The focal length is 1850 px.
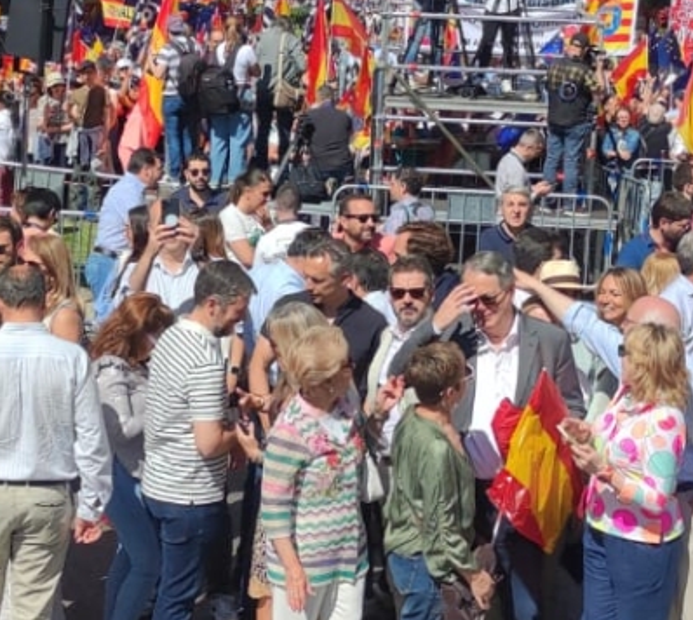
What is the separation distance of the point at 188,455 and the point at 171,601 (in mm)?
549

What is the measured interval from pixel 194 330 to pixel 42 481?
75 centimetres

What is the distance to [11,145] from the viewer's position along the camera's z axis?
1759cm

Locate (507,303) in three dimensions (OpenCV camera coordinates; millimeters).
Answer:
(590, -23, 6844)

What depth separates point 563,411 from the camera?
664 cm

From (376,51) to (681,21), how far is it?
289 inches

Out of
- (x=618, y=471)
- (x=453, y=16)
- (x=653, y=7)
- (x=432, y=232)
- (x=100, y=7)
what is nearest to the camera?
(x=618, y=471)

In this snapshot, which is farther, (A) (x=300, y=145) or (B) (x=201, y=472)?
(A) (x=300, y=145)

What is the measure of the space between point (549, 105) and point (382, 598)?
8.08 m

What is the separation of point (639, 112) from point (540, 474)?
461 inches

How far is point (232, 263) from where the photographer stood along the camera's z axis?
263 inches

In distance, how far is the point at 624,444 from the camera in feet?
20.7

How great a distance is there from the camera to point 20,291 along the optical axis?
6265 millimetres

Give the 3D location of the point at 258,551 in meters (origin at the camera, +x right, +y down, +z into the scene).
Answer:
(-0.32, 0.87, 6.72)

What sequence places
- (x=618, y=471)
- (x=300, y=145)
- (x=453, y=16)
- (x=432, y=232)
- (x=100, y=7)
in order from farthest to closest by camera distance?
(x=100, y=7), (x=300, y=145), (x=453, y=16), (x=432, y=232), (x=618, y=471)

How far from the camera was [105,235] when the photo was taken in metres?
10.4

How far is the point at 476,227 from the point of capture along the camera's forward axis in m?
14.0

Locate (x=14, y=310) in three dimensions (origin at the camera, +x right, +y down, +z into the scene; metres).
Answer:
(-1.13, 0.00, 6.31)

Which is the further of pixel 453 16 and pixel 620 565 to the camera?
pixel 453 16

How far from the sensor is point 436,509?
6185mm

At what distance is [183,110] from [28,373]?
492 inches

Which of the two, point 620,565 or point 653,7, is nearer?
point 620,565

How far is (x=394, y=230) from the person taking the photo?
10.5 meters
